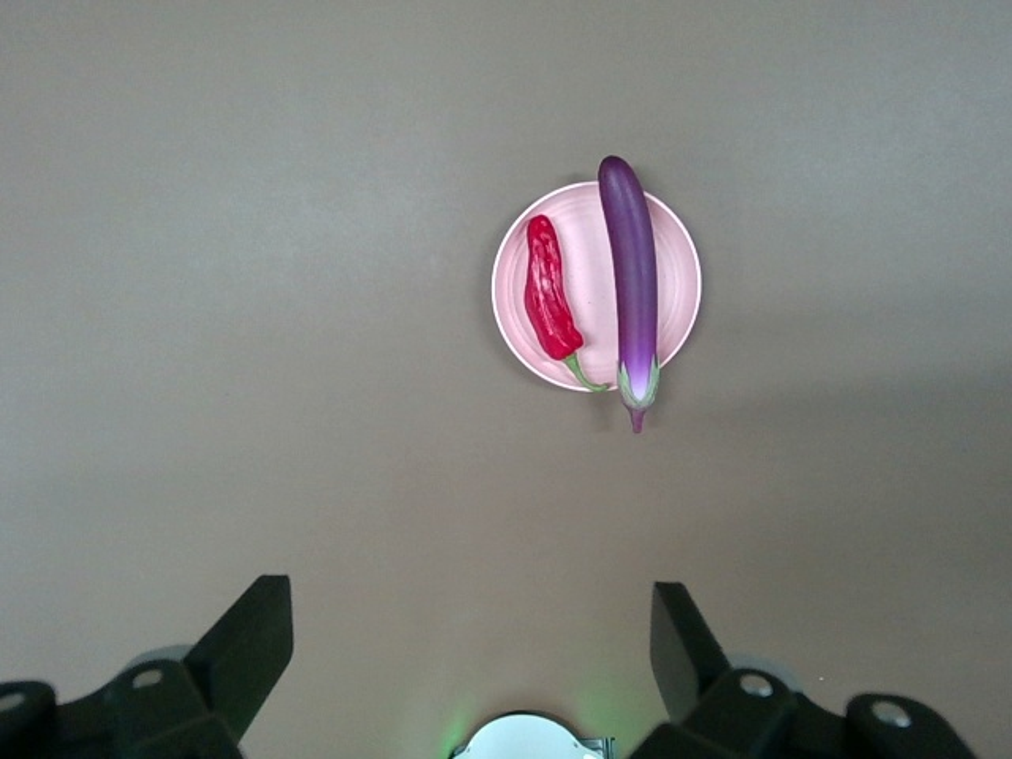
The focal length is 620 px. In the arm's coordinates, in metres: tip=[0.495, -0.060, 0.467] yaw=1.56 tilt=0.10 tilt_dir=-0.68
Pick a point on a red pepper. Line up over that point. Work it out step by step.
Red pepper: at (560, 339)
Where the gripper would land: (529, 370)
Error right in the image ~ 0.032 m
Error up in the image ~ 0.034 m
Image right, in the arm's axes = (cos(yaw), sin(yaw)) = (cos(1.56), sin(1.56)) = (0.011, 1.000)
Image up, in the arm's axes = (-sin(yaw), cos(yaw)) = (-1.000, 0.011)
Move = error right * image right + error up * image up = 0.032 * (0.011, 1.000) + 0.034 * (-1.000, 0.011) = (-0.034, 0.032) m
Target = tip + move = (0.495, -0.060) + (-0.034, 0.032) = (0.461, -0.028) m
Length of the move = sqrt((-0.034)**2 + 0.032**2) = 0.047 m
Lined up to begin with (within 0.02 m)? 0.047 >= 0.02, so no
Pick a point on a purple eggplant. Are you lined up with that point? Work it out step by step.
Purple eggplant: at (623, 201)
Where the gripper would land: (529, 370)
Error right in the image ~ 0.085 m
Error up in the image ~ 0.156 m
Image right, in the arm's axes = (cos(yaw), sin(yaw)) = (cos(1.56), sin(1.56)) = (0.011, 1.000)
Image up, in the arm's axes = (-sin(yaw), cos(yaw)) = (-1.000, 0.011)
Move = error right * image right + error up * image up = 0.085 * (0.011, 1.000) + 0.156 * (-1.000, 0.011) = (-0.155, 0.087) m
Target = tip + move = (0.495, -0.060) + (-0.155, 0.087) = (0.340, 0.027) m
Length of the move = sqrt((-0.155)**2 + 0.087**2) = 0.178 m
Lined up (within 0.02 m)? 0.178 >= 0.02, so no
